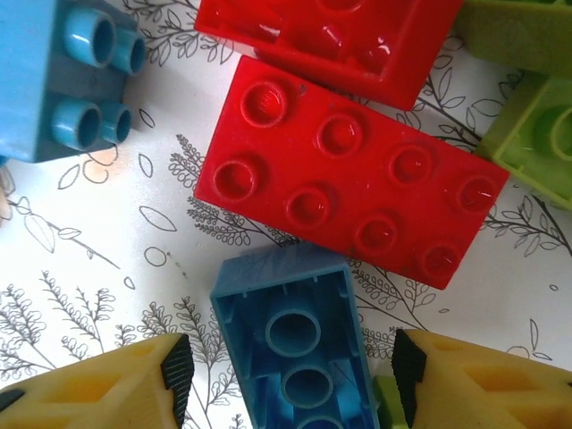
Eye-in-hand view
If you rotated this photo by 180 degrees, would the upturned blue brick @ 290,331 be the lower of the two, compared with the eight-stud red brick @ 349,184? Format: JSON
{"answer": "no"}
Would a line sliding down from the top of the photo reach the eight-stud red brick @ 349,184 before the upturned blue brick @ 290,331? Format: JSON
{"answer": "yes"}
